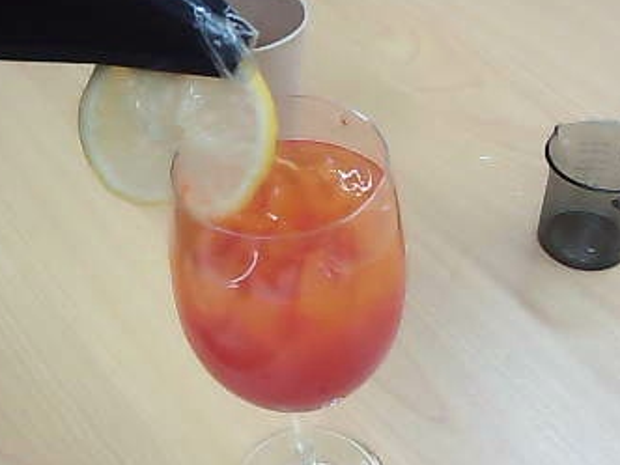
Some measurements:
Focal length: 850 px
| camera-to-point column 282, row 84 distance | 51.5 cm |
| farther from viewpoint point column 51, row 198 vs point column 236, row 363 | point column 51, row 198 |
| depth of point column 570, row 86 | 59.5 cm |
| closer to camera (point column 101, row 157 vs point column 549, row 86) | point column 101, row 157 |
